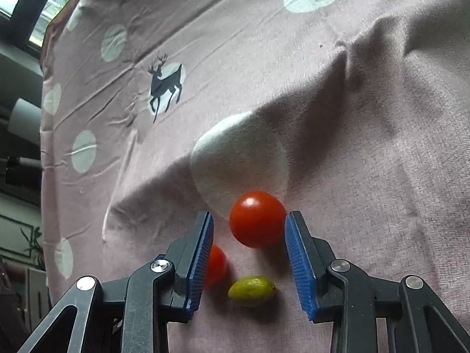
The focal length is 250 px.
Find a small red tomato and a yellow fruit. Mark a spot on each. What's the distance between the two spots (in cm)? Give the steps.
Small red tomato: pixel (257, 215), depth ≈ 12.3 cm
Yellow fruit: pixel (255, 290), depth ≈ 11.8 cm
Offset across the image ≈ 4.0 cm
Depth offset = 12.3 − 11.8 = 0.5 cm
Distance = √(offset across the image² + depth offset²) = √(4.0² + 0.5²) = 4.0 cm
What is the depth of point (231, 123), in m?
0.15
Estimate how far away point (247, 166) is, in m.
0.15
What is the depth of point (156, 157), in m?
0.21
